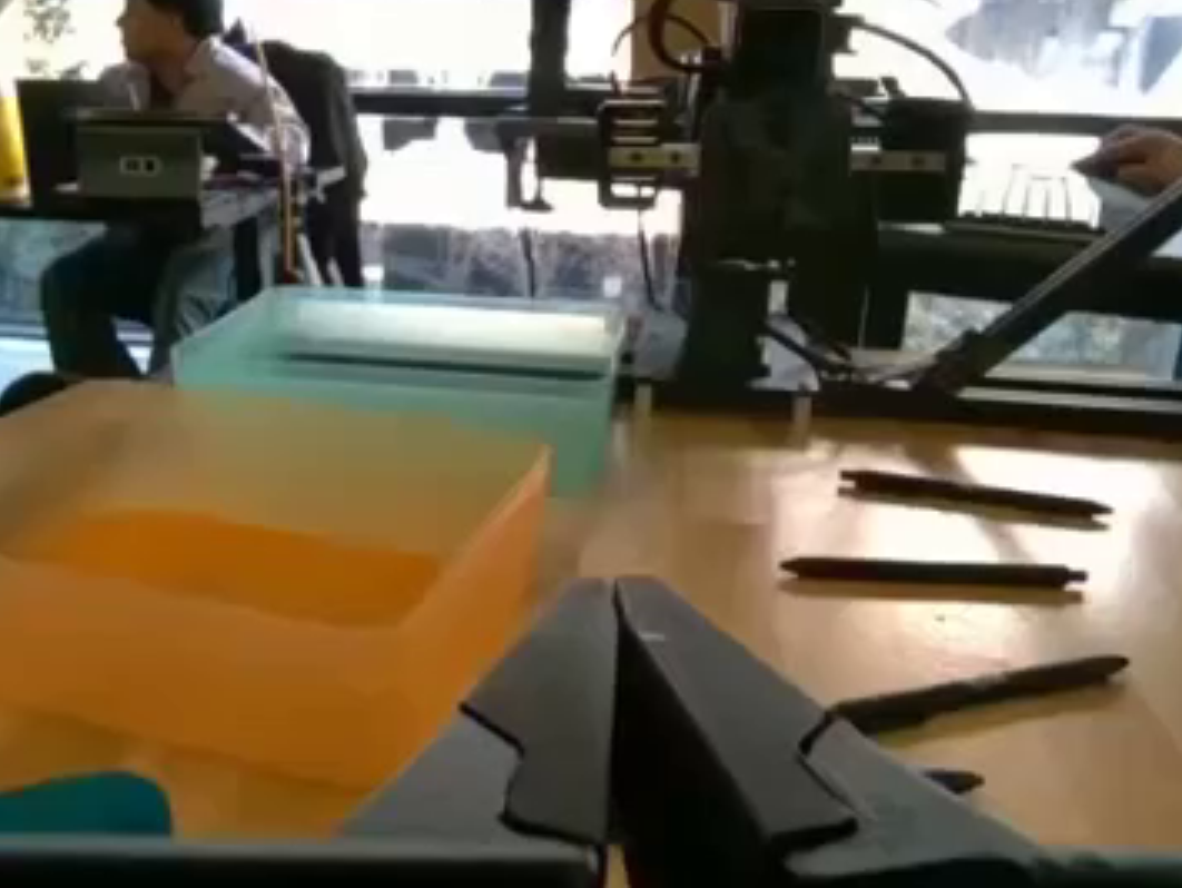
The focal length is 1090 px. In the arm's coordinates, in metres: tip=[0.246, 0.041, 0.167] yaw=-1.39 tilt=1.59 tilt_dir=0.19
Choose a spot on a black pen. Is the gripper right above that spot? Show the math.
Black pen: pixel (813, 565)
Going straight down, the gripper lands: below the picture
Gap right in the picture ≈ 0.142 m
Gap up in the picture ≈ 0.391 m
Picture right, in the arm's axes = (cos(yaw), sin(yaw)) = (cos(-1.39), sin(-1.39)) = (0.180, -0.984)
Picture up, in the arm's axes = (-sin(yaw), cos(yaw)) = (0.984, 0.180)
Move = gap right × picture right + gap up × picture up = 0.142 × (0.180, -0.984) + 0.391 × (0.984, 0.180) = (0.410, -0.069) m
New position = tip + move = (0.246, 0.041) + (0.410, -0.069) = (0.656, -0.028) m
Length of the move = √(0.410² + (-0.069)²) = 0.416 m
Lined up (within 0.02 m)? 0.416 ≥ 0.02, so no
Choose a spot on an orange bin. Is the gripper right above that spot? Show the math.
Orange bin: pixel (212, 569)
Going straight down, the gripper lands: below the picture
Gap right in the picture ≈ -0.152 m
Gap up in the picture ≈ 0.375 m
Picture right, in the arm's axes = (cos(yaw), sin(yaw)) = (cos(-1.39), sin(-1.39)) = (0.180, -0.984)
Picture up, in the arm's axes = (-sin(yaw), cos(yaw)) = (0.984, 0.180)
Move = gap right × picture right + gap up × picture up = -0.152 × (0.180, -0.984) + 0.375 × (0.984, 0.180) = (0.342, 0.217) m
New position = tip + move = (0.246, 0.041) + (0.342, 0.217) = (0.588, 0.258) m
Length of the move = √(0.342² + 0.217²) = 0.405 m
Lined up (within 0.02 m)? 0.405 ≥ 0.02, so no
